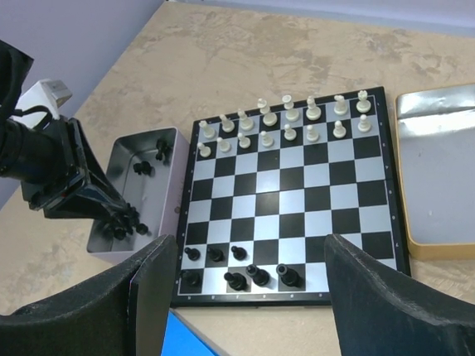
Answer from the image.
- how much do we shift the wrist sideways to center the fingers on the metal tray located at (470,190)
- Approximately 24.2 centimetres right.
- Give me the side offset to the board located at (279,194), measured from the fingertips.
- 3.4 centimetres right, more or less.
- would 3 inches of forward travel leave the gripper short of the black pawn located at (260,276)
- Yes
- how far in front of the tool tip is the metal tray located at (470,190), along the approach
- 17.8 centimetres.
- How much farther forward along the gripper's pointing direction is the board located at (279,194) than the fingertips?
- 21.1 centimetres in the pointing direction.
